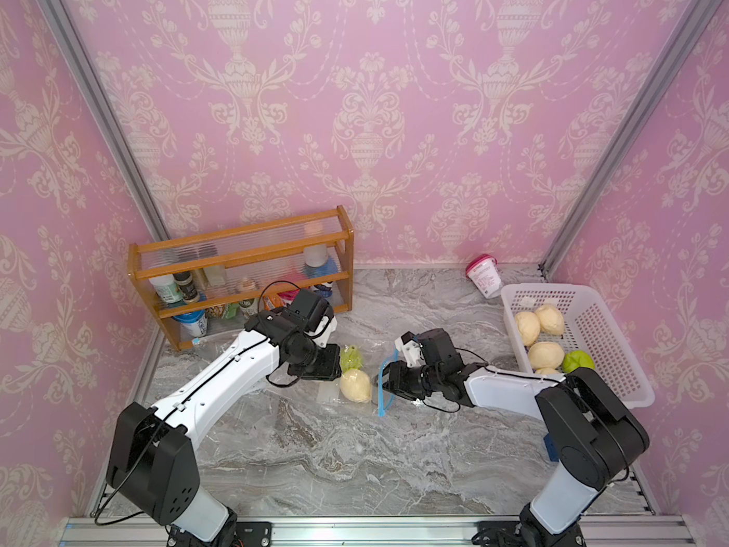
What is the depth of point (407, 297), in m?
1.149
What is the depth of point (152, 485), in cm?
43.1
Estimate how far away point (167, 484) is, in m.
0.421
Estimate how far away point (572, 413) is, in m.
0.487
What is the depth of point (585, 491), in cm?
51.8
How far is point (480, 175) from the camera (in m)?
1.008
